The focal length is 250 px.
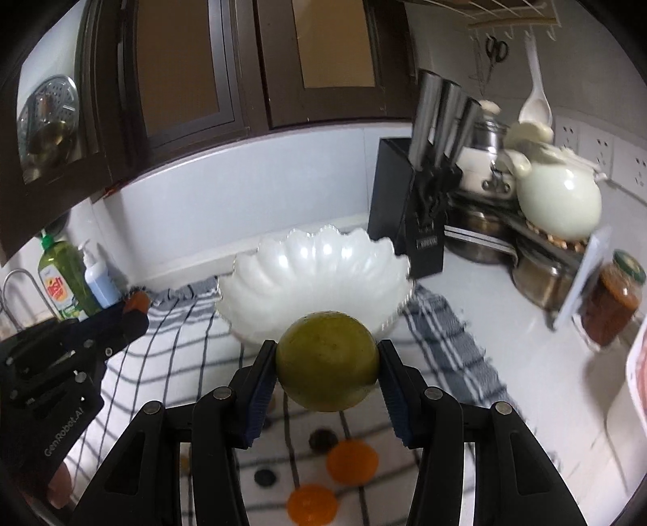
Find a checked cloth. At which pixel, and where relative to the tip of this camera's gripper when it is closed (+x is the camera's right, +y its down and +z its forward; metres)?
(445, 336), offset (0.161, 0.043, 0.180)

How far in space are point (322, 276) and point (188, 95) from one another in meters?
0.53

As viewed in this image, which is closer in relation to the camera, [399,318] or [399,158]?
[399,158]

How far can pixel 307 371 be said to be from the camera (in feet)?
0.30

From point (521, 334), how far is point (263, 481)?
38.8cm

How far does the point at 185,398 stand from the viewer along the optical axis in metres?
0.27

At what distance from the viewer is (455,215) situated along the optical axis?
0.42 meters

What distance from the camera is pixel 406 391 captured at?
0.07 meters

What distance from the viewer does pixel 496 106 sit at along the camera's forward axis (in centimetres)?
30.6

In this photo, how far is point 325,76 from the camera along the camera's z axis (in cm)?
40.6

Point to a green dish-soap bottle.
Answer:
(65,279)

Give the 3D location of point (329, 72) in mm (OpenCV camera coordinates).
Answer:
(5, -445, 403)

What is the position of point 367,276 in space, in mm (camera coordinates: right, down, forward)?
(66, -4, 407)

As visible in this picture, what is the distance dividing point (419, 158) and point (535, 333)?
1.032 feet

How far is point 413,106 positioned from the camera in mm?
475

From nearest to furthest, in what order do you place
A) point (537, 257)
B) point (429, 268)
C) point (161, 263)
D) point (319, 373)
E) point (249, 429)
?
point (249, 429) < point (319, 373) < point (537, 257) < point (429, 268) < point (161, 263)

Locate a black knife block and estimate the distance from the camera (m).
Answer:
[409, 227], 0.367 m

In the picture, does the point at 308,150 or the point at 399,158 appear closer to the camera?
the point at 399,158

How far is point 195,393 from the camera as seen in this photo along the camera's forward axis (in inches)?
10.74

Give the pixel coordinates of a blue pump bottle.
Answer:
(99,279)

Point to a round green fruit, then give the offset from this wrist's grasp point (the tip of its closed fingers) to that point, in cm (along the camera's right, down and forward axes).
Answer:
[328,361], offset (0.0, -0.5, -3.8)

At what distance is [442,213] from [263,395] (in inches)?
15.24

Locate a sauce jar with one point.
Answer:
(615, 300)
